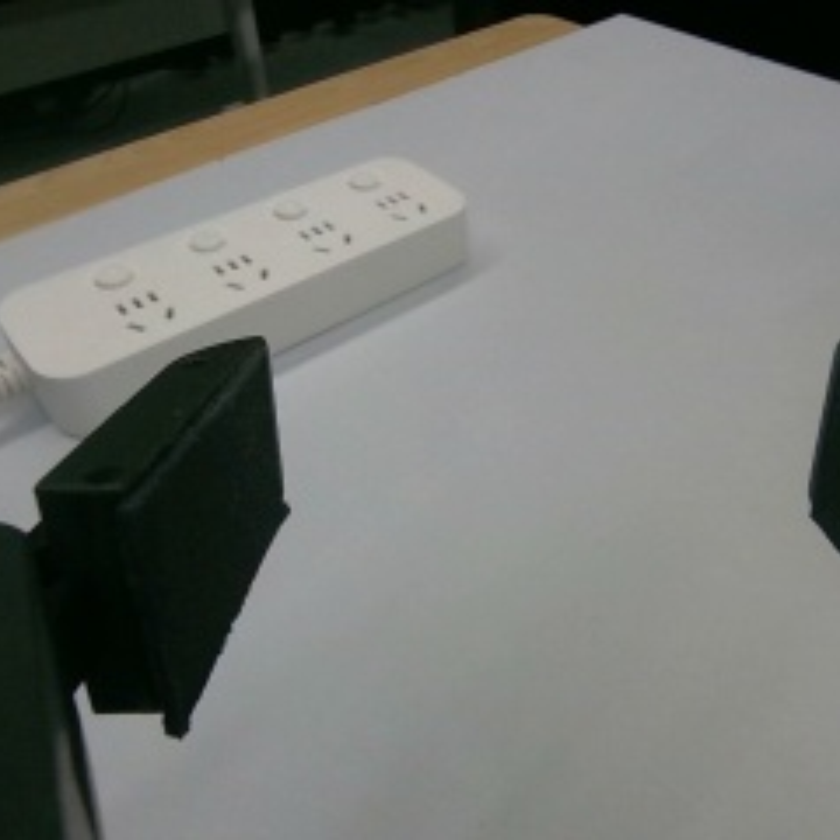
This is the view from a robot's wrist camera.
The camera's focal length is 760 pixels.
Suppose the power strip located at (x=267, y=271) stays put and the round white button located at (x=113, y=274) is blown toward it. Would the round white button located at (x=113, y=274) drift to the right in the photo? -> yes
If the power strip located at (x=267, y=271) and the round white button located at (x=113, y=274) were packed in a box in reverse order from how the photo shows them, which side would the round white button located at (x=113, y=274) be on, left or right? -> right
